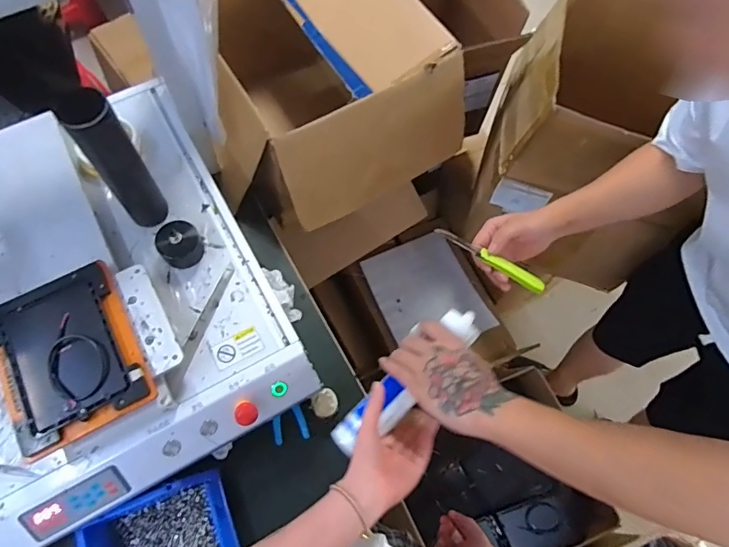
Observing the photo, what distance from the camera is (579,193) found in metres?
0.724

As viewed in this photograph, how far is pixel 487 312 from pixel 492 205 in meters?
0.434

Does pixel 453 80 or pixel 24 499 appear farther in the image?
pixel 453 80

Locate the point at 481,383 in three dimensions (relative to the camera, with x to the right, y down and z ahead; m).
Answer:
(0.126, 0.120, 0.522)

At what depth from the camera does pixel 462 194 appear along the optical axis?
1432 mm

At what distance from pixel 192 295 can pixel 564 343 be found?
1.366 metres

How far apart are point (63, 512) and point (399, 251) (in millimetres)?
1026

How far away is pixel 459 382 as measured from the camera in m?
0.521

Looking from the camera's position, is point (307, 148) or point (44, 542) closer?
point (44, 542)

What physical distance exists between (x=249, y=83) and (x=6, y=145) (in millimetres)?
589

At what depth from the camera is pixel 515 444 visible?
1.549 feet

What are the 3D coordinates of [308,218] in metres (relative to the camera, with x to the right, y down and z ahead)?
(-0.103, -0.100, 0.847)

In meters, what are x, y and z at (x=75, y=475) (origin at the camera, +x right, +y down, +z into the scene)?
(-0.351, 0.245, 0.547)

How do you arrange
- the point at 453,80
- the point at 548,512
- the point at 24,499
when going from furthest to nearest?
the point at 548,512 → the point at 453,80 → the point at 24,499

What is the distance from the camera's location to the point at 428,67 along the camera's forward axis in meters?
0.809

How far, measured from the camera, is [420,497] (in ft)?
3.796

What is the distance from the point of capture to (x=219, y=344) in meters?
0.610

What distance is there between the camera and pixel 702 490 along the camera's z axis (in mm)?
389

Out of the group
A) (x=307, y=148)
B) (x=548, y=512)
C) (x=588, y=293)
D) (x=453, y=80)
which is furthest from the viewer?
(x=588, y=293)

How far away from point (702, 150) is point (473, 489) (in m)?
0.871

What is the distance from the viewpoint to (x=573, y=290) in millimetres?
1634

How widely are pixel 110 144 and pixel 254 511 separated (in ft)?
1.773

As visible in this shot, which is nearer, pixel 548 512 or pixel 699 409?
pixel 699 409
